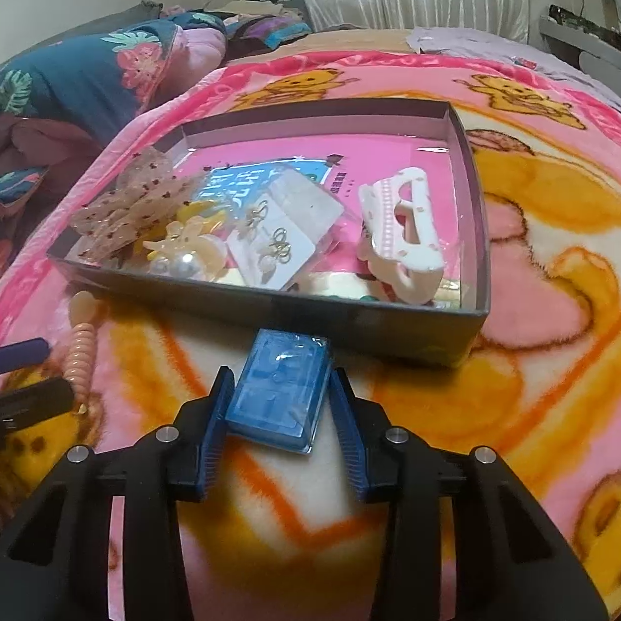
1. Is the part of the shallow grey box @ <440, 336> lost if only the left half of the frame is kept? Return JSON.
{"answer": "yes"}
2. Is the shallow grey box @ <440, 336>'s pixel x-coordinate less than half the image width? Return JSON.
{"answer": "no"}
